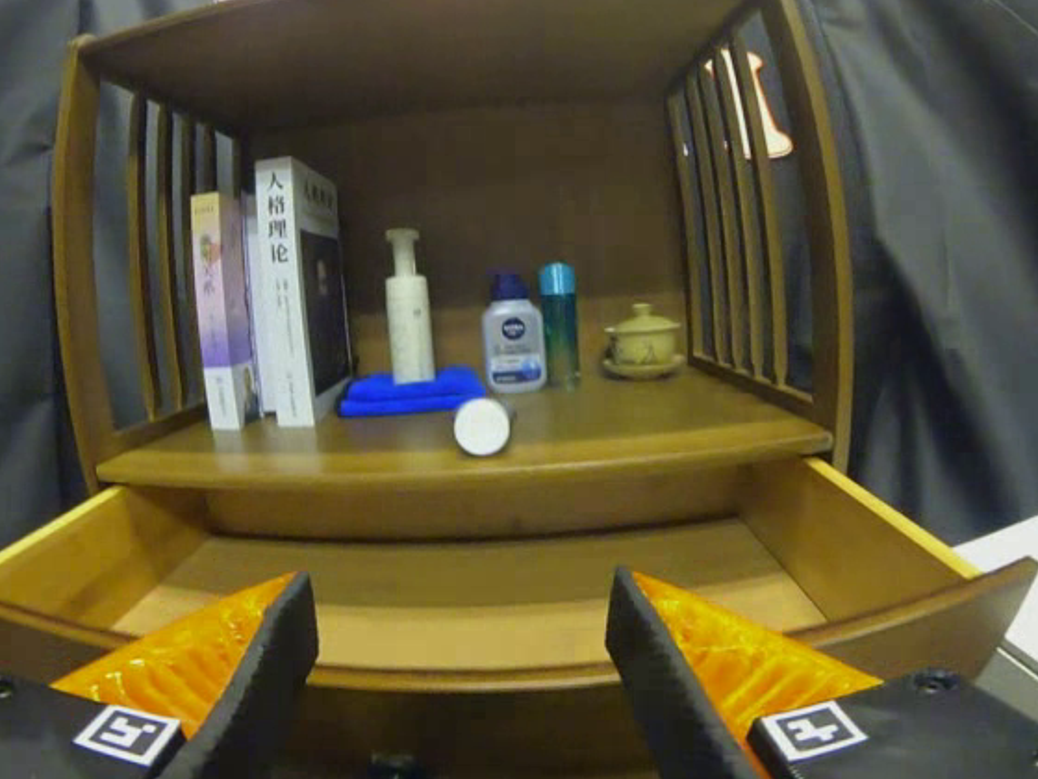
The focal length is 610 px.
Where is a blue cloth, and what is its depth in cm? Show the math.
Location: (412, 394)
Endpoints: (342, 399), (484, 386)
Apparent size = sqrt((484 - 342)^2 + (399 - 386)^2) = 143 px
Real size ≈ 13.2 cm
Depth = focal length * real size / apparent size = 610 * 13.2 / 143 = 56.3 cm
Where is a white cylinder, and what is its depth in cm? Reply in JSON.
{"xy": [482, 425], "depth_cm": 40.1}
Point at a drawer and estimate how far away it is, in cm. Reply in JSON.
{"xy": [456, 588], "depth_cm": 41.0}
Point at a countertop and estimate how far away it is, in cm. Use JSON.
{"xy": [640, 425], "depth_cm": 43.7}
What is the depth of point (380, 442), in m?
0.447
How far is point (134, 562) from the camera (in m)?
0.387
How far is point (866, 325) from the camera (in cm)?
95.6
